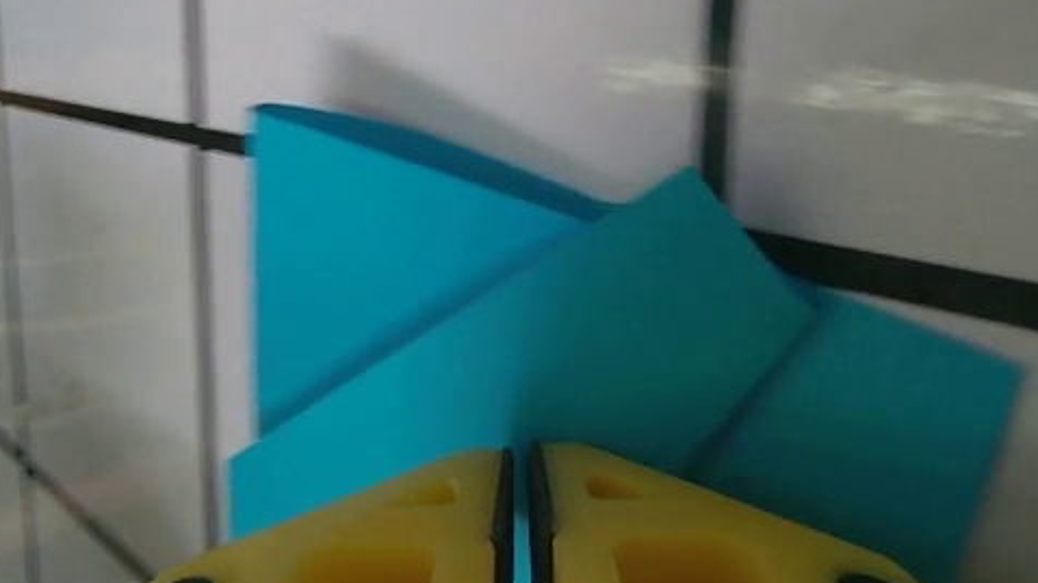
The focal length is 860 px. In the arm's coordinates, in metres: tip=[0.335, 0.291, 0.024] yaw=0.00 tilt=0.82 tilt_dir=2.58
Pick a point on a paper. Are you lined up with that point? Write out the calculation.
Paper: pixel (527, 317)
Spot straight below the gripper: (577, 463)
Gap right in the picture ≈ 0.002 m
Gap up in the picture ≈ 0.020 m
Picture right, in the arm's axes = (cos(yaw), sin(yaw)) = (cos(0.00), sin(0.00)) = (1.000, 0.000)
Picture up, in the arm's axes = (-sin(yaw), cos(yaw)) = (0.000, 1.000)
Move = gap right × picture right + gap up × picture up = 0.002 × (1.000, 0.000) + 0.020 × (0.000, 1.000) = (0.002, 0.020) m
Goal = tip + move = (0.335, 0.291) + (0.002, 0.020) = (0.337, 0.311) m
Length of the move = √(0.002² + 0.020²) = 0.02010 m
Lined up (within 0.02 m)? 0.02010 ≥ 0.02, so no
